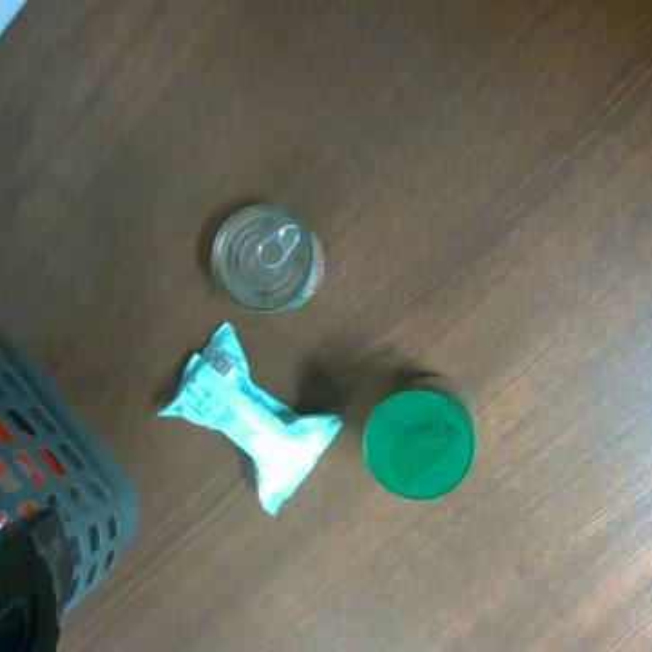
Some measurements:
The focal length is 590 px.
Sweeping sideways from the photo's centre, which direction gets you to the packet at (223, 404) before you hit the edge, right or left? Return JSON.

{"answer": "left"}

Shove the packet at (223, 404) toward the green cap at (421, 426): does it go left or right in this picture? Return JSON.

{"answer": "right"}

